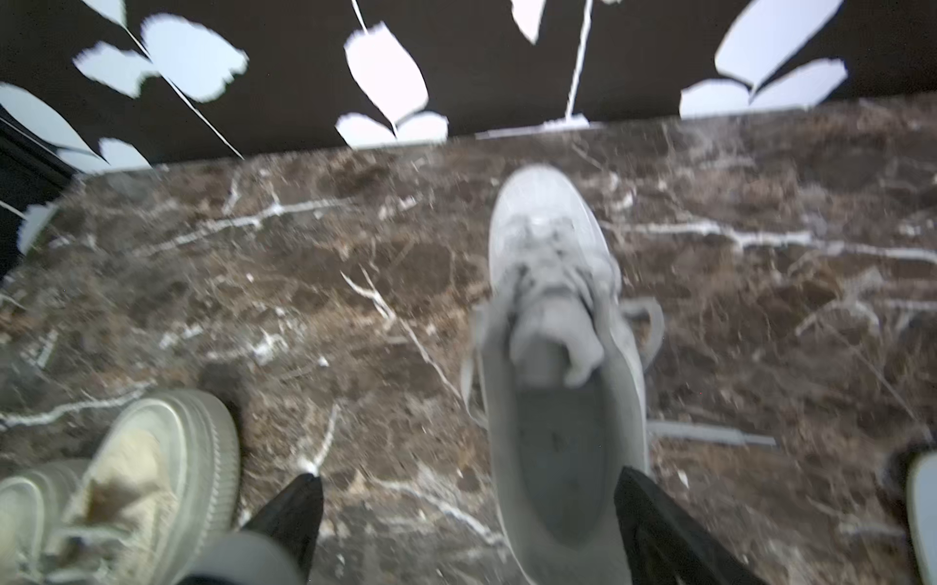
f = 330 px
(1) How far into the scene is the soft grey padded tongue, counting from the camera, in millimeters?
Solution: about 147 mm
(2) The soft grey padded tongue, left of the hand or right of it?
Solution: right
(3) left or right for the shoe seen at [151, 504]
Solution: left
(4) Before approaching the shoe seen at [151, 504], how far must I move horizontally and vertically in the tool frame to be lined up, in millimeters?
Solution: 210 mm left, then 124 mm down
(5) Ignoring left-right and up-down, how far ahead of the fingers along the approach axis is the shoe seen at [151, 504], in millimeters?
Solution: about 75 mm
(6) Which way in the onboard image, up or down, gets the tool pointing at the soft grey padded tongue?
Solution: up
